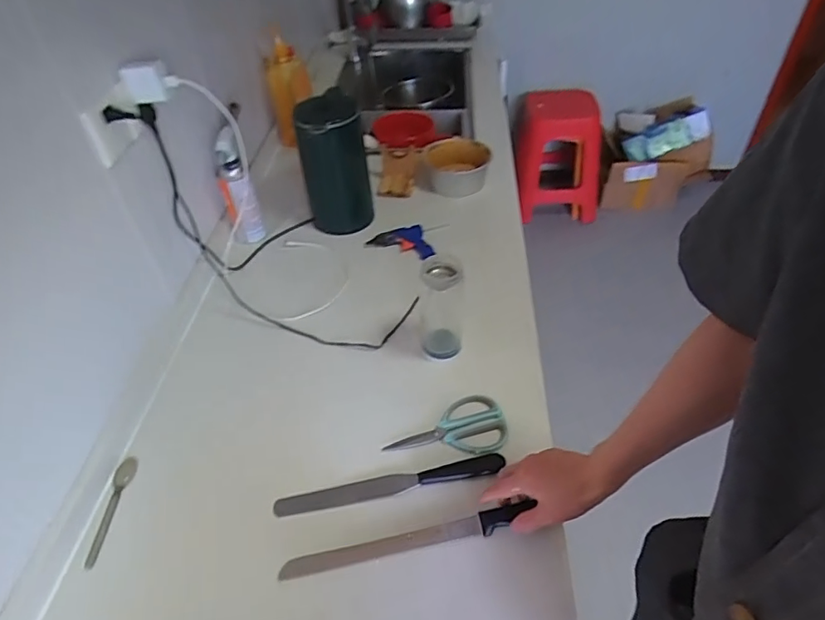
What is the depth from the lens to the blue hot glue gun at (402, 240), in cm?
112.2
